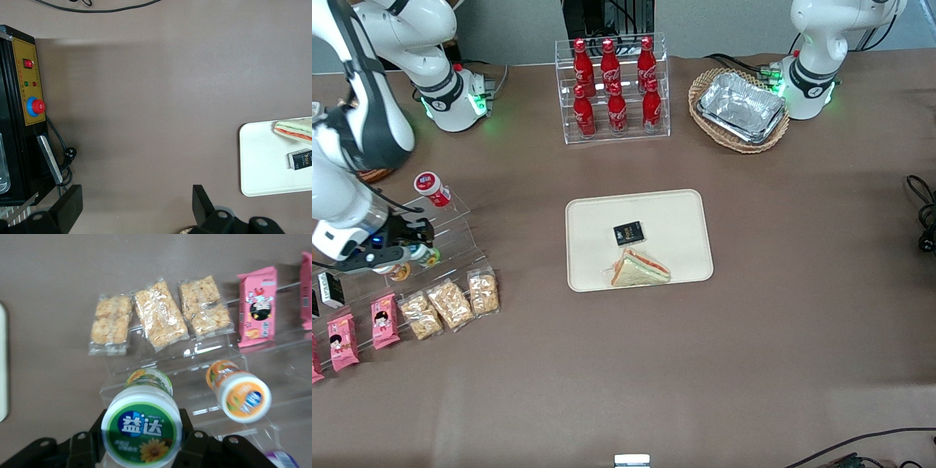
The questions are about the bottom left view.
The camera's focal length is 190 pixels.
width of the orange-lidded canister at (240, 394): 52 mm
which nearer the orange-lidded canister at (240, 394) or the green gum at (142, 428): the green gum
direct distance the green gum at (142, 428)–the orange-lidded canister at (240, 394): 132 mm
